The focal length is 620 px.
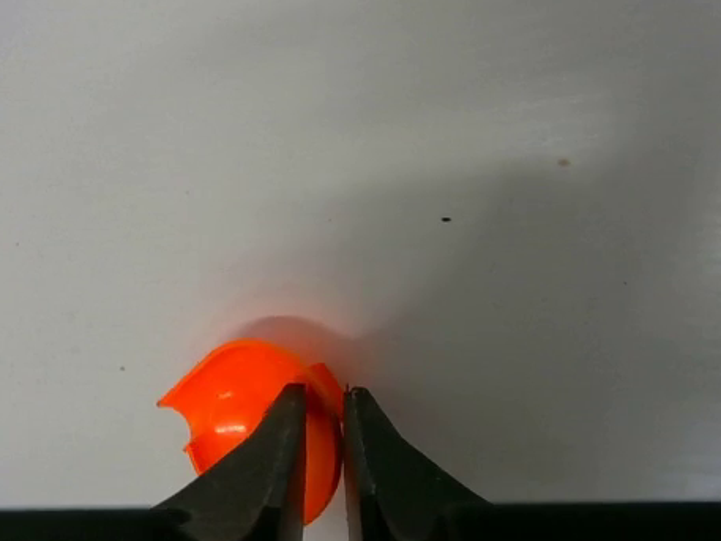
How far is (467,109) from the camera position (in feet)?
0.430

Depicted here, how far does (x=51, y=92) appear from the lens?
0.175 m

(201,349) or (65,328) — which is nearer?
(201,349)

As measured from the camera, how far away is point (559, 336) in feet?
0.432

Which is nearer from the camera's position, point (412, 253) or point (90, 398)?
point (412, 253)

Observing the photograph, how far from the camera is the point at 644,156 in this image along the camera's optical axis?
0.120 metres

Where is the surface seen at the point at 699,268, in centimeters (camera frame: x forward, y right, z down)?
(11.9, 6.4, 0.0)

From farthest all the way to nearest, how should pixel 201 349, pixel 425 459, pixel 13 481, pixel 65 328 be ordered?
pixel 13 481, pixel 65 328, pixel 201 349, pixel 425 459

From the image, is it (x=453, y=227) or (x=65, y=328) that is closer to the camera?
(x=453, y=227)

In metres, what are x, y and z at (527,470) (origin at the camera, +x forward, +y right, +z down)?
(0.140, 0.038, 0.046)

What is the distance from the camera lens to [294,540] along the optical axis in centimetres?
10.2

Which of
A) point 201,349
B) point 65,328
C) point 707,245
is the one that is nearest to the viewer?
point 707,245

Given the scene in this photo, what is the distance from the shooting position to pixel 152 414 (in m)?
0.183

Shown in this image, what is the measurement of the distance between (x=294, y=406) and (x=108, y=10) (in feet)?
0.376

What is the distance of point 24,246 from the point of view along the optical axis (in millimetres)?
191

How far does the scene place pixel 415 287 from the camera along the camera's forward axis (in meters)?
0.142

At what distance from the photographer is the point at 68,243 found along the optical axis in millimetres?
183

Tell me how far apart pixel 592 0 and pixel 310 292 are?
0.086m

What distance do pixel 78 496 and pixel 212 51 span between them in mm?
153

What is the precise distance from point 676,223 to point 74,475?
19.4 cm

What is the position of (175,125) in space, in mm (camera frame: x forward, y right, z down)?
(160, -48, -37)

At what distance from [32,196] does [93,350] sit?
0.051m
